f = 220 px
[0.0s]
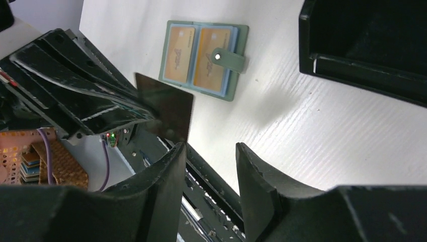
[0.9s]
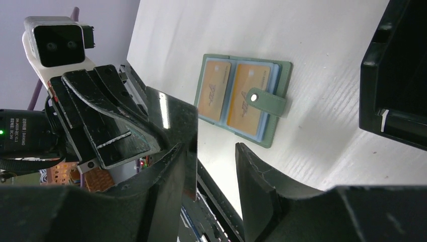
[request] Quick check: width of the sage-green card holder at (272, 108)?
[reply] roughly 101 millimetres
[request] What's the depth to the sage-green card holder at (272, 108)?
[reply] roughly 240 millimetres
